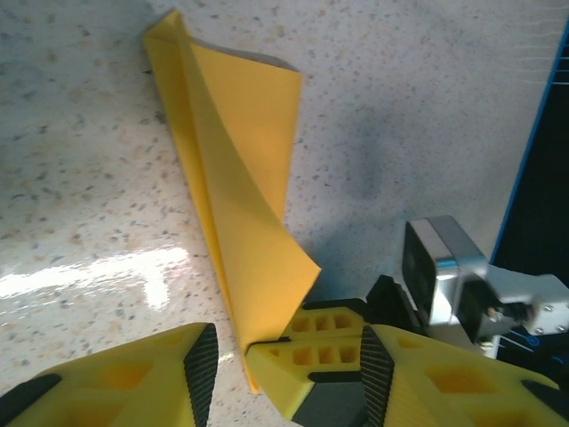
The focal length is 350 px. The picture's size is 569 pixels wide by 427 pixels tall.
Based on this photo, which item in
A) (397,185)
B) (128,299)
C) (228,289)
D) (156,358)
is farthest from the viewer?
(397,185)

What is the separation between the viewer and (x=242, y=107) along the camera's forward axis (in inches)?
5.76

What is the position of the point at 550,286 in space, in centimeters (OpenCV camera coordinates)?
(11.2, 3.1, 14.3)

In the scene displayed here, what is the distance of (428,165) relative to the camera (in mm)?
301

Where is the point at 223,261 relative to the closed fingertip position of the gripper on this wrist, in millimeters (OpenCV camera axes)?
(-29, -13, 63)

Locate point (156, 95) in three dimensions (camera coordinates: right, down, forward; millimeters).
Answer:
(-46, -42, 124)

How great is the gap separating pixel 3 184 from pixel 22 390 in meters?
0.068

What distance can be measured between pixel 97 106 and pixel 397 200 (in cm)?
22.8

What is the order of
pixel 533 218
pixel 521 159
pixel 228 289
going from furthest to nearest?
pixel 533 218 > pixel 521 159 > pixel 228 289

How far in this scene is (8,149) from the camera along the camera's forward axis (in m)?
0.100

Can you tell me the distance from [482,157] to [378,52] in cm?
25.9

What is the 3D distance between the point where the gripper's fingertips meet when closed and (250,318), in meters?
0.083

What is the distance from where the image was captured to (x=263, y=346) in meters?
0.181

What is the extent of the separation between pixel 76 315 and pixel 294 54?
14.4 centimetres

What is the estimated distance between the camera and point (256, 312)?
0.560 feet

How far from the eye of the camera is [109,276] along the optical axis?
0.432 feet

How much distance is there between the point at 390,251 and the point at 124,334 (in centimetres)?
22.3

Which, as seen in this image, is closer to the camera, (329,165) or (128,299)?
(128,299)

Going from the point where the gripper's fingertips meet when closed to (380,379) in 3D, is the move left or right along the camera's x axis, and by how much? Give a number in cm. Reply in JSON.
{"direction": "right", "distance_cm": 2.0}

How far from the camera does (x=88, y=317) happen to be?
0.131 m

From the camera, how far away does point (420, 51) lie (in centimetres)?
23.8

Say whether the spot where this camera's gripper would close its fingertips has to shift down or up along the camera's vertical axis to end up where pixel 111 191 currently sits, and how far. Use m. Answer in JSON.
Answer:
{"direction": "up", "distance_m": 0.042}

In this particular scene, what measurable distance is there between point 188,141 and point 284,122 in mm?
51

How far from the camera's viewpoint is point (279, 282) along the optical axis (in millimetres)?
163

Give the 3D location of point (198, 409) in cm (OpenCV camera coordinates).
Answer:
(-1.9, 4.5, 7.8)

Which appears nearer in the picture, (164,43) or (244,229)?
(164,43)

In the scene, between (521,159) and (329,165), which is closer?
(329,165)
